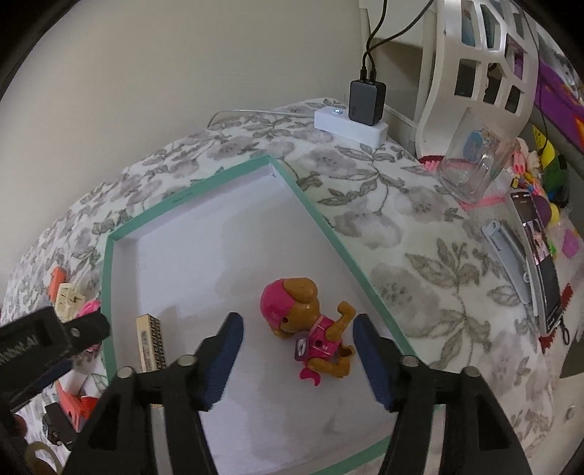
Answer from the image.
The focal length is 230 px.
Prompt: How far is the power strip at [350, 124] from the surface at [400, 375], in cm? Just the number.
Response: 33.1

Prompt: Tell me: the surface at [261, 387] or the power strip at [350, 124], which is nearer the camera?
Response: surface at [261, 387]

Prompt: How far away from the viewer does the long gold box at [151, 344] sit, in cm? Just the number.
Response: 14.6

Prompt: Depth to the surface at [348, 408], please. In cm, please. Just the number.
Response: 13.2

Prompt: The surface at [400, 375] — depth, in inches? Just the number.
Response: 2.7

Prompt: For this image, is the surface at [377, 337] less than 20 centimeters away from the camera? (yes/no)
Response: yes

